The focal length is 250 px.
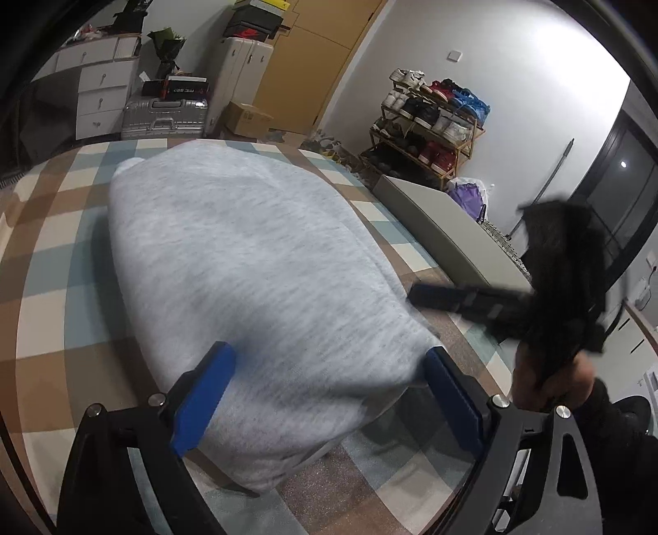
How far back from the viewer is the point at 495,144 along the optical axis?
3.566 ft

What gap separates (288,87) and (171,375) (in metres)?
2.310

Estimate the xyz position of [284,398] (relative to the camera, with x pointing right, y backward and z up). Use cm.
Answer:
(-2.0, -10.2, -4.9)

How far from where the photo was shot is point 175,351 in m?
0.105

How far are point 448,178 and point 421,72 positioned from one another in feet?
2.482

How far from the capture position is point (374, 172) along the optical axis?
1.531 meters

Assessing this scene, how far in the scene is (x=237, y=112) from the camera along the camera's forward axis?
41.40 inches

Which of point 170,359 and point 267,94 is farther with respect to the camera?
point 267,94

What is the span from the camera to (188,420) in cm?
6.4

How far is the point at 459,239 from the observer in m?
0.413

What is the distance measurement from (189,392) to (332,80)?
8.297ft

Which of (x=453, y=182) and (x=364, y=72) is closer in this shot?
(x=453, y=182)

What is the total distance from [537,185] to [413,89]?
897 millimetres

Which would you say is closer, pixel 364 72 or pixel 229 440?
pixel 229 440

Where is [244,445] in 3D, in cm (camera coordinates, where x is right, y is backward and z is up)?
(-3.9, -9.4, -7.3)

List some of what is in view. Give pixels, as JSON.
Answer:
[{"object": "checked bed cover", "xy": [54, 264]}]

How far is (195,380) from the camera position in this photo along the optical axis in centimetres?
7.7

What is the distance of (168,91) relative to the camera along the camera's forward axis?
0.816 m
